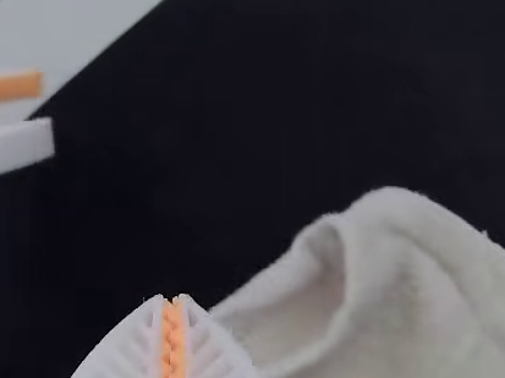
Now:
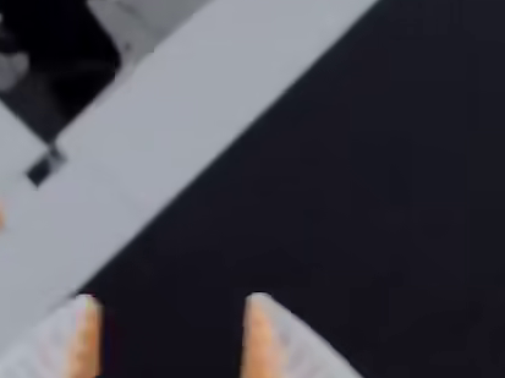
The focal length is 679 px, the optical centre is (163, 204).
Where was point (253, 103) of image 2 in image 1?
out of view
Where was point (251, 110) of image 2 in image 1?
out of view
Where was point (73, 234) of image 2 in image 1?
[97, 10]
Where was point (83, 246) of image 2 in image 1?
[108, 19]
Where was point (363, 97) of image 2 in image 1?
out of view
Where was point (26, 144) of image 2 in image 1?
out of view
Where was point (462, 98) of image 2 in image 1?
out of view
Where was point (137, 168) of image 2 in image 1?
out of view
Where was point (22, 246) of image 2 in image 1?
[35, 31]
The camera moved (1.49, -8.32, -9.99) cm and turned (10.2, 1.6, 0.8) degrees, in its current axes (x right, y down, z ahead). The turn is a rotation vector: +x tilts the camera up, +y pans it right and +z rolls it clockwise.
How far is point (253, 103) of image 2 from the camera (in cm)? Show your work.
Match in image 1: out of view, so can't triangulate
Depth by eye ≈ 60.3 cm
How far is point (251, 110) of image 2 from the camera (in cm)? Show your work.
Match in image 1: out of view, so can't triangulate
Depth by eye ≈ 59.8 cm
